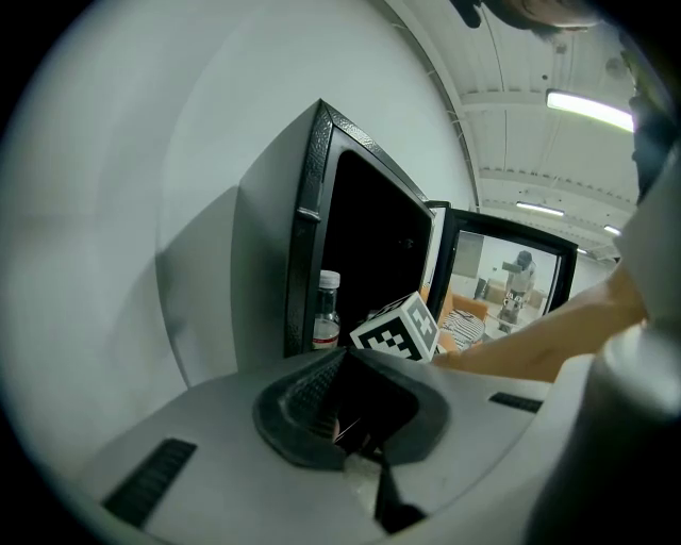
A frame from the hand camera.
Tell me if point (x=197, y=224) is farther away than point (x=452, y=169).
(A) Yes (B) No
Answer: (B) No
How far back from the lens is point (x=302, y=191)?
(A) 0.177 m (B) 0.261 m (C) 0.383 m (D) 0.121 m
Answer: (D) 0.121 m
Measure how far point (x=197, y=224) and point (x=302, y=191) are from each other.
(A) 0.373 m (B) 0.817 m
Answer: (A) 0.373 m
